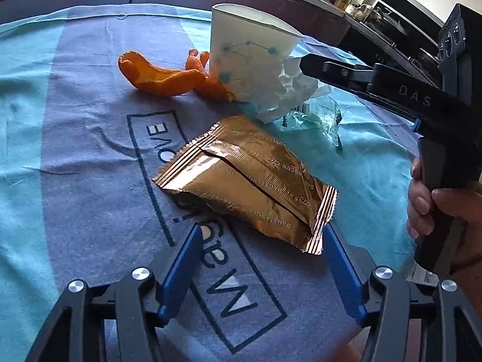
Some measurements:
Query: Guess the length of the gold foil wrapper @ (237, 168). Answer in cm. No need to be exact. Use a full sentence.
Result: The maximum extent of the gold foil wrapper @ (237, 168) is roughly 11 centimeters.
Query: Based on this photo, what's the distance between the gold foil wrapper @ (237, 168) and the white paper cup @ (250, 40)? Answer in cm. No need to be exact. Use a full sentence.
Result: The 3D distance between the gold foil wrapper @ (237, 168) and the white paper cup @ (250, 40) comes to 11 centimeters.
